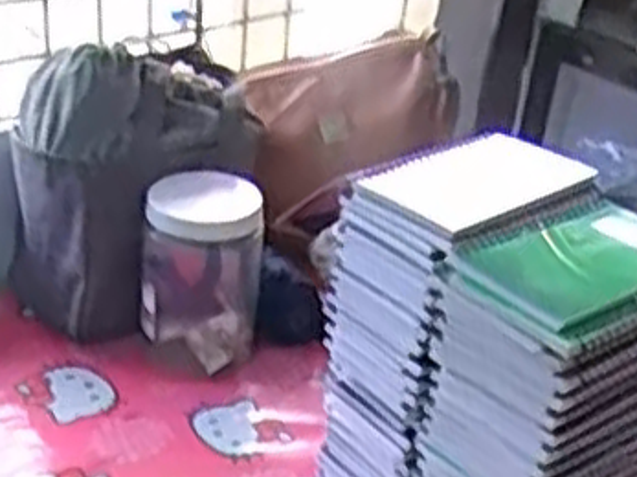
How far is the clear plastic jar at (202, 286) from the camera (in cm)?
101.4
